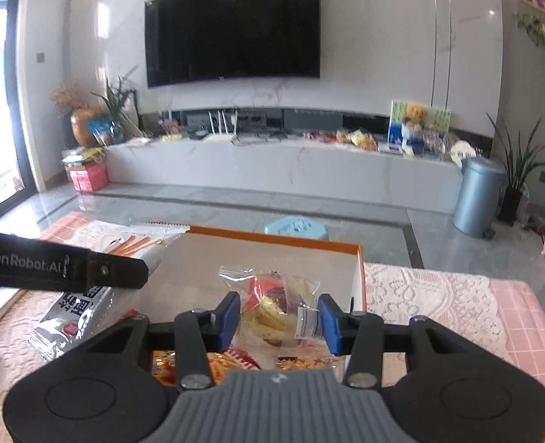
(1) the depth at point (320, 35)? Reply in plain English.
Solution: Measured from the camera, point (320, 35) is 1.33 meters away.
(2) How far from point (318, 42) is point (162, 85)? Reply in plain English.
Solution: The straight-line distance between point (162, 85) and point (318, 42) is 1.08 meters.
(3) how far away is point (318, 42) from the camera in this shot
Reply in plain English.
Solution: The distance from the camera to point (318, 42) is 1.35 meters.
(4) How much distance separates the camera from point (436, 31)? Reply in plain English.
Solution: Judging by eye, point (436, 31) is 1.19 meters from the camera.
